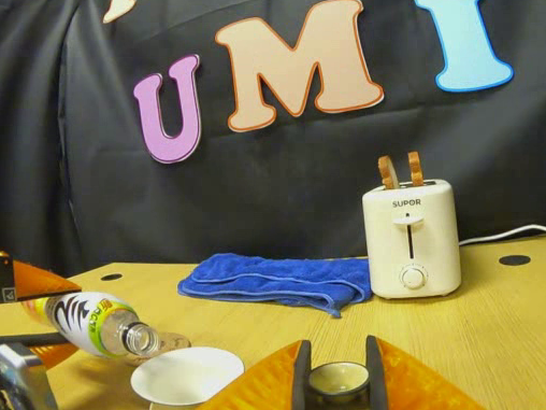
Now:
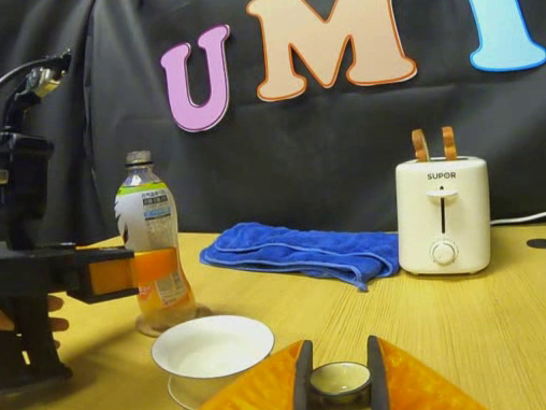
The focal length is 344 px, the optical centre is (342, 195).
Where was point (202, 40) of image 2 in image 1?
[173, 70]
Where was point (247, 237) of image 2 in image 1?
[223, 268]
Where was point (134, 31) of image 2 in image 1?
[107, 61]
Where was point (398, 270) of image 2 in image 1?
[370, 296]
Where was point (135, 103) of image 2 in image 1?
[110, 135]
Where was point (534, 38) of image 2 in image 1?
[499, 55]
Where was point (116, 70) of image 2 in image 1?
[90, 101]
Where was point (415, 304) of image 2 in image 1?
[387, 327]
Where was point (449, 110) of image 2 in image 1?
[417, 133]
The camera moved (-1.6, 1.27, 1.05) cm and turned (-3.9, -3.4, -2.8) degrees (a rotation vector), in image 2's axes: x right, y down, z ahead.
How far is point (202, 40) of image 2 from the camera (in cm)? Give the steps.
Same point in image 1: (173, 70)
Lens distortion: too large to triangulate
Depth ≈ 83.9 cm
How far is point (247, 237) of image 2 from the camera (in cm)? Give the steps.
Same point in image 1: (223, 268)
Lens distortion: too large to triangulate
Depth ≈ 59.9 cm
